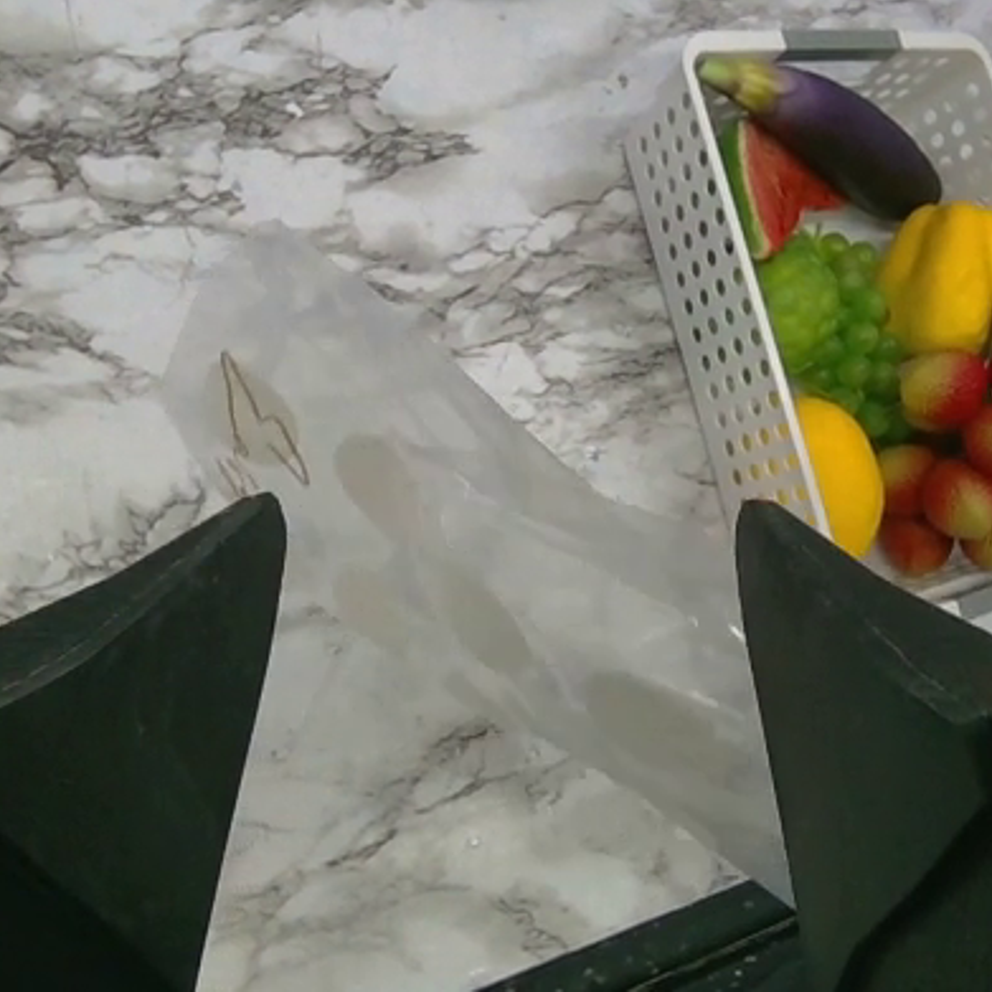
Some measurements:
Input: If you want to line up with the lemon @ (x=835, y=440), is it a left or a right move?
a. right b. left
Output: a.
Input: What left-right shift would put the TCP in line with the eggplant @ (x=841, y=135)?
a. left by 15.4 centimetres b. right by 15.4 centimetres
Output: b.
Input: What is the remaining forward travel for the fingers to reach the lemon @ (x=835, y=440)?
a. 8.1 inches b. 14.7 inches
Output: a.
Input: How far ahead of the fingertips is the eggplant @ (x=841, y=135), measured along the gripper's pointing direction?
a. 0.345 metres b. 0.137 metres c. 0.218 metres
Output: a.
